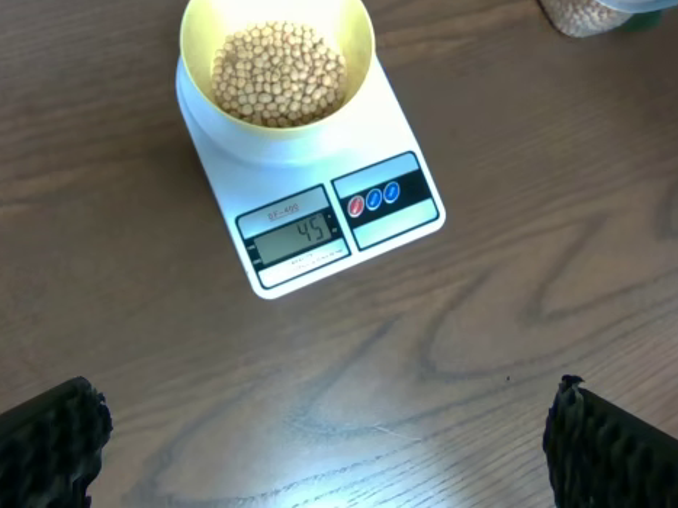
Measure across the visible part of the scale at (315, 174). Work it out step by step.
Real size ≈ 14.9 cm
Edge pixels: (213, 185), (402, 110)
Size in pixels = √((402 - 213)² + (185 - 110)²) = 203 px
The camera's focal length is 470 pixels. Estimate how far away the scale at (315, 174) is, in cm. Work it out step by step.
Distance from the camera = focal length × real size / size in pixels = 470 × 14.9 / 203 = 34.5 cm
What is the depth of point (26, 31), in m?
0.356
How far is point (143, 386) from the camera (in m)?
0.319
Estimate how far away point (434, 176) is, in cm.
37.0
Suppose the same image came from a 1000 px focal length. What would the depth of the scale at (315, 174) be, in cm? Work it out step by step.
Distance from the camera = focal length × real size / size in pixels = 1000 × 14.9 / 203 = 73.4 cm
